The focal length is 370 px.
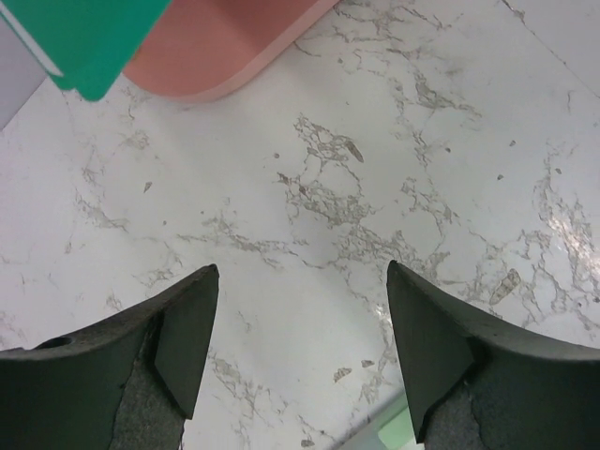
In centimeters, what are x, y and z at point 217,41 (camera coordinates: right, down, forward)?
(-6.6, -13.9, 27.5)

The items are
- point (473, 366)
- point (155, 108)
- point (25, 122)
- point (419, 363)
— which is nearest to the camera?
point (473, 366)

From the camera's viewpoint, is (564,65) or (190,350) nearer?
(190,350)

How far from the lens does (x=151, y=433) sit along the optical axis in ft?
0.28

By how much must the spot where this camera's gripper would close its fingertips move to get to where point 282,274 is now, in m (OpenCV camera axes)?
(-0.016, 0.018, 0.135)

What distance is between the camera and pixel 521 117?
0.767 feet

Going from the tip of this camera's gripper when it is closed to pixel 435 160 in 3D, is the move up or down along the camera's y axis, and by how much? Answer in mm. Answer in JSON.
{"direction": "up", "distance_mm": 63}

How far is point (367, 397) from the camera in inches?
10.31

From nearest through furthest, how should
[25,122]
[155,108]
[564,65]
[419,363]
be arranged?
[419,363]
[564,65]
[155,108]
[25,122]

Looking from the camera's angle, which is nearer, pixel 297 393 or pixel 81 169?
pixel 297 393

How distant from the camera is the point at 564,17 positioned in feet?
0.75

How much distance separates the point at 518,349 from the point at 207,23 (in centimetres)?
29.9

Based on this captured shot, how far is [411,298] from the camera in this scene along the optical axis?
114 mm

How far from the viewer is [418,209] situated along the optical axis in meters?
0.25

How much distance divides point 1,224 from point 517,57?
1.631 feet

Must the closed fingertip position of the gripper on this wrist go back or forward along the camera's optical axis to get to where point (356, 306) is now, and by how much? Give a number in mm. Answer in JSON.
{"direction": "forward", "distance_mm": 117}

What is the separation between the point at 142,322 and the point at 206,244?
0.23 meters

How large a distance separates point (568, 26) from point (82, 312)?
44.7 cm

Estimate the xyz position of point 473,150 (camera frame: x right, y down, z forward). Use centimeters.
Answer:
(11.2, -5.0, 24.3)

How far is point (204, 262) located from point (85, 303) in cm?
14.0

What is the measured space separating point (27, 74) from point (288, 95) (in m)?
0.28

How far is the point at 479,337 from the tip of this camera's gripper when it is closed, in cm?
8.3

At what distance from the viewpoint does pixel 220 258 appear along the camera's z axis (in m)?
0.30

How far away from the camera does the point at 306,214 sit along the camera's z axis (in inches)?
11.01

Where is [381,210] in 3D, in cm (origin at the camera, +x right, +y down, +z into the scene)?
(5.4, -1.1, 26.2)

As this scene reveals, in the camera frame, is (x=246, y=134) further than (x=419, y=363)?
Yes

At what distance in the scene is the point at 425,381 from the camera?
3.99 inches
